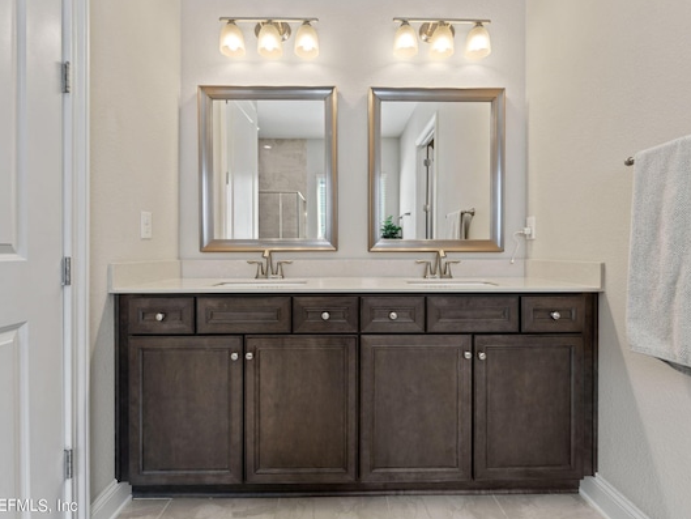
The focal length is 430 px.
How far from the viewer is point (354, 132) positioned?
222cm

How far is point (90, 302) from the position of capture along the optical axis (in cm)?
149

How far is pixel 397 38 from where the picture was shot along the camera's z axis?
214cm

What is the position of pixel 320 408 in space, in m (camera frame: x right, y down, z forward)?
(-0.09, 0.57, 1.66)

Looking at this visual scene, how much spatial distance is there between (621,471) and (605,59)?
4.96 feet

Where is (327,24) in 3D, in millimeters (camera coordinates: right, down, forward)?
(-93, -1208, 2196)

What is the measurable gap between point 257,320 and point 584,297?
1264 millimetres

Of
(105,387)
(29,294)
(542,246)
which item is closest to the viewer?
(29,294)

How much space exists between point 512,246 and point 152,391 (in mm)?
1794

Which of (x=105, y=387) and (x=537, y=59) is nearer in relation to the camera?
(x=105, y=387)

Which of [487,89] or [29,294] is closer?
[29,294]

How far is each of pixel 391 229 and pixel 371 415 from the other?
0.95 m

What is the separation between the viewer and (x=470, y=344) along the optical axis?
5.46ft

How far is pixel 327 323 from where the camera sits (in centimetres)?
166

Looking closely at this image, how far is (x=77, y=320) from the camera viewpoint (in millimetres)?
1393

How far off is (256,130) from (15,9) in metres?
1.16

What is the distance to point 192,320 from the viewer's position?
1647 mm

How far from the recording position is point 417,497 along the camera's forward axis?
1.73 meters

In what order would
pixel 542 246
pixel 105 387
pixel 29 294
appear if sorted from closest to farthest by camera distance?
pixel 29 294 < pixel 105 387 < pixel 542 246

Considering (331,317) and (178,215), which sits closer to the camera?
(331,317)

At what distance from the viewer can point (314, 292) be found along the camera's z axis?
166 cm

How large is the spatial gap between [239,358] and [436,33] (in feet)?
5.94

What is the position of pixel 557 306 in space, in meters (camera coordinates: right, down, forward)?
(0.82, 0.18, 1.67)
